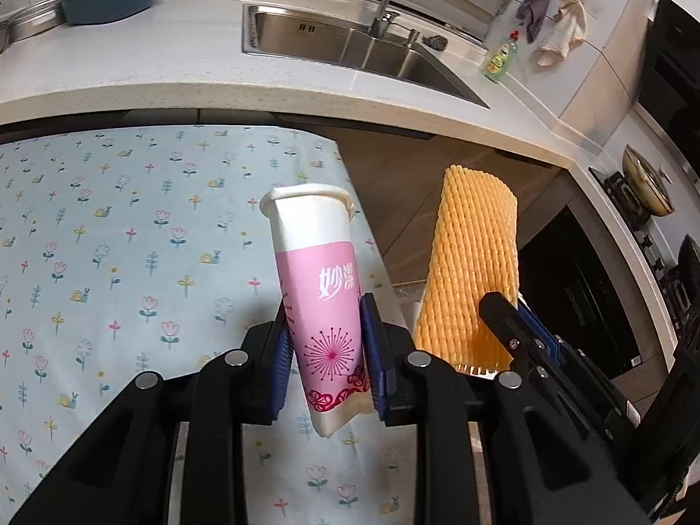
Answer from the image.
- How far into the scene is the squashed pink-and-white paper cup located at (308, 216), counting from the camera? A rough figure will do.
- 0.10 metres
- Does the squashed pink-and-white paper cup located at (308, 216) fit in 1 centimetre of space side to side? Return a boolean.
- False
